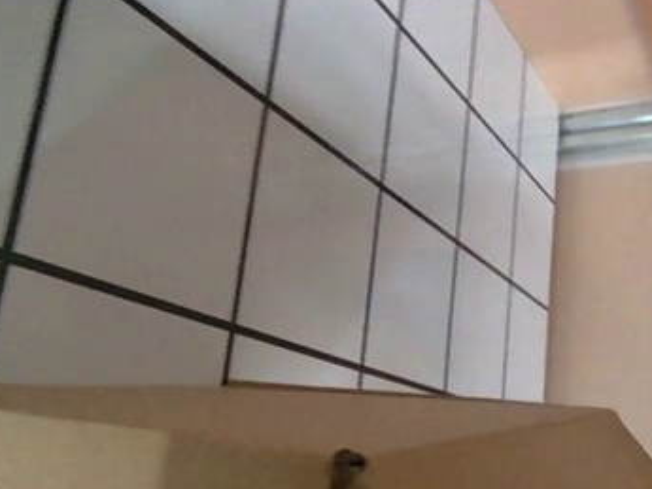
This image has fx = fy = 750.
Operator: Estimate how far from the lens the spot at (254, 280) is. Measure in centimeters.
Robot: about 31.9 centimeters
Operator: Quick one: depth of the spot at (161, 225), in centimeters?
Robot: about 28.0 centimeters
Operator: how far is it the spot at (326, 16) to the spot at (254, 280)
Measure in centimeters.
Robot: about 14.3 centimeters
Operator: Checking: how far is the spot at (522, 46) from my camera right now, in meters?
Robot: about 0.612 meters
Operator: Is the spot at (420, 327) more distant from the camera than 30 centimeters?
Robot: yes
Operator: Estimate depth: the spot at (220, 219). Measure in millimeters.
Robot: about 305 millimeters
